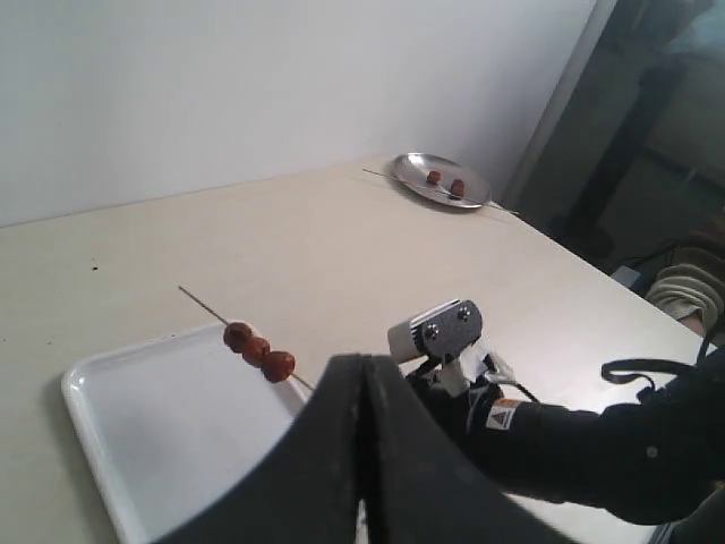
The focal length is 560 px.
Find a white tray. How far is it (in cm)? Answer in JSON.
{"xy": [175, 416], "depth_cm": 50.9}
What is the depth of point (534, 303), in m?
0.818
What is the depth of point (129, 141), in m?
0.696
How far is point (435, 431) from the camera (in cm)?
8.6
